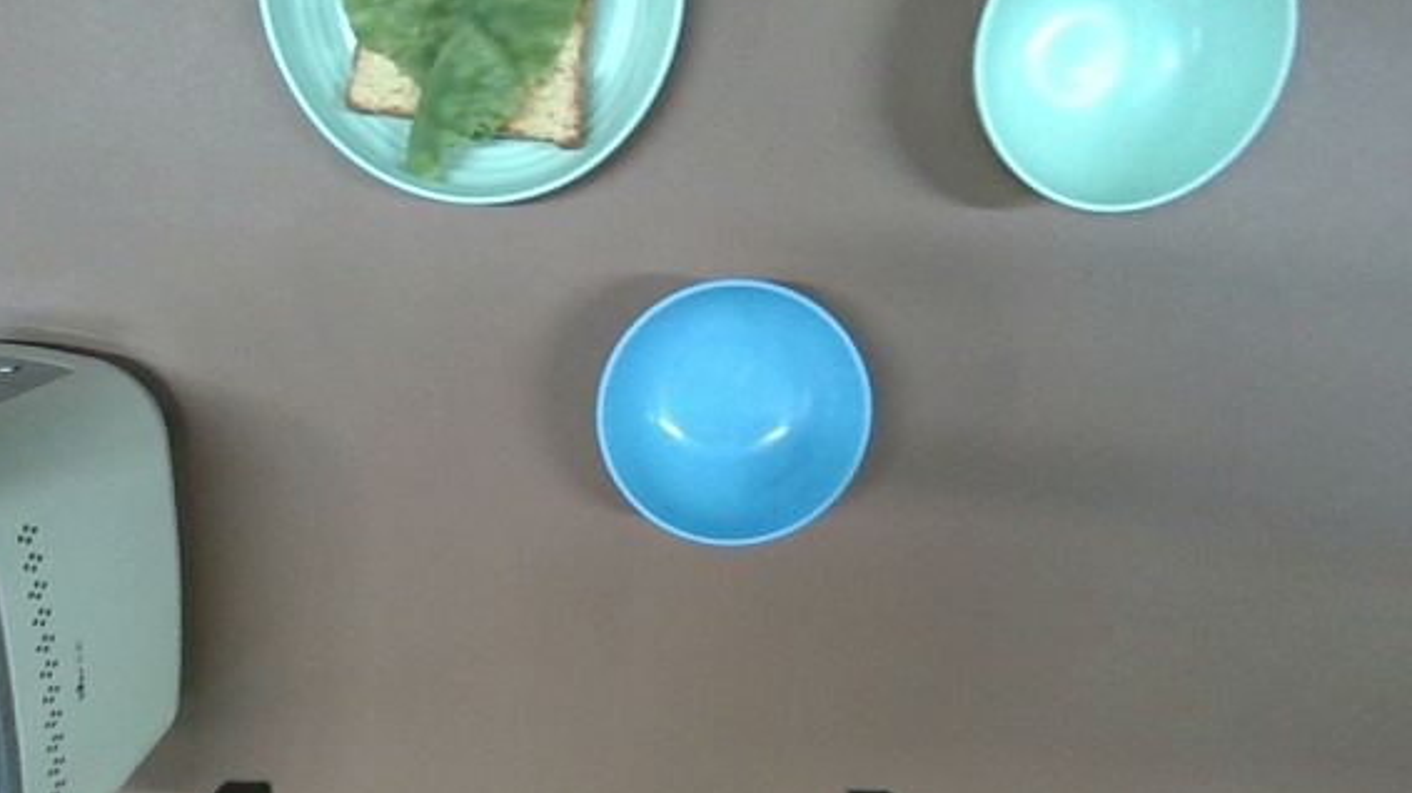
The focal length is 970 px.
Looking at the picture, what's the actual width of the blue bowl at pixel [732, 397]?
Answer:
135 mm.
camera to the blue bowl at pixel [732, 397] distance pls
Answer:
523 mm.
